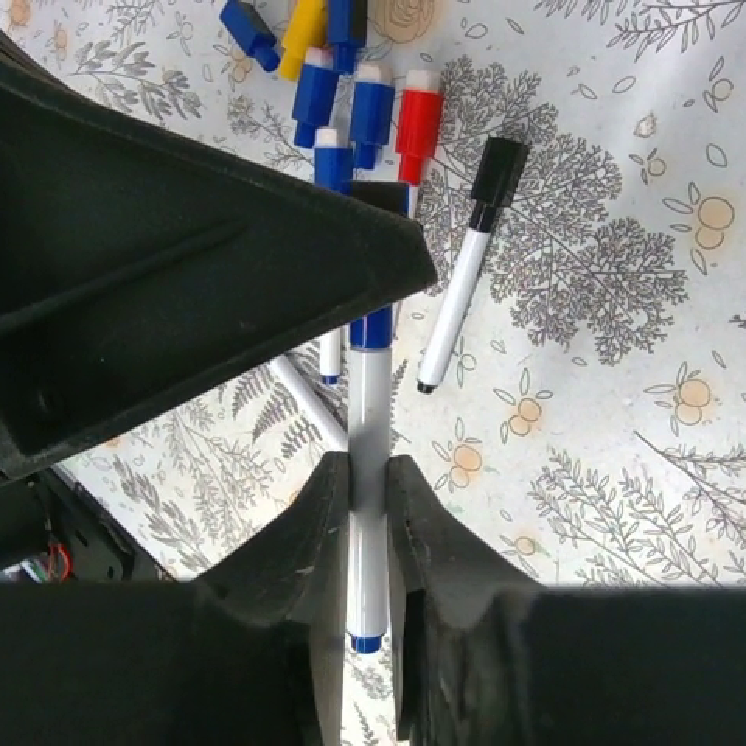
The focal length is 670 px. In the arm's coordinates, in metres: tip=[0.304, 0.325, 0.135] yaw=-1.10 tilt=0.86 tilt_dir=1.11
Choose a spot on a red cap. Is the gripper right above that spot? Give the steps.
Red cap: pixel (420, 100)
Going straight down, the gripper lands at: (571, 364)
Offset right in the image ≈ -0.058 m
Offset up in the image ≈ 0.098 m
Image right, in the arm's axes = (cos(yaw), sin(yaw)) = (cos(-1.10), sin(-1.10)) = (0.454, -0.891)
Image up, in the arm's axes = (-sin(yaw), cos(yaw)) = (0.891, 0.454)
Move = offset right × image right + offset up × image up = -0.058 × (0.454, -0.891) + 0.098 × (0.891, 0.454) = (0.061, 0.096) m
New position = tip + move = (0.304, 0.325) + (0.061, 0.096) = (0.365, 0.421) m
Distance to move = √(0.061² + 0.096²) = 0.114 m
Lined up (within 0.02 m)? 0.114 ≥ 0.02, so no
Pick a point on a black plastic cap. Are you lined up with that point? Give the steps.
Black plastic cap: pixel (498, 174)
Going straight down, the gripper lands at: (571, 364)
Offset right in the image ≈ -0.027 m
Offset up in the image ≈ 0.070 m
Image right, in the arm's axes = (cos(yaw), sin(yaw)) = (cos(-1.10), sin(-1.10)) = (0.454, -0.891)
Image up, in the arm's axes = (-sin(yaw), cos(yaw)) = (0.891, 0.454)
Move = offset right × image right + offset up × image up = -0.027 × (0.454, -0.891) + 0.070 × (0.891, 0.454) = (0.050, 0.056) m
New position = tip + move = (0.304, 0.325) + (0.050, 0.056) = (0.354, 0.381) m
Distance to move = √(0.050² + 0.056²) = 0.075 m
Lined up (within 0.02 m)? 0.075 ≥ 0.02, so no
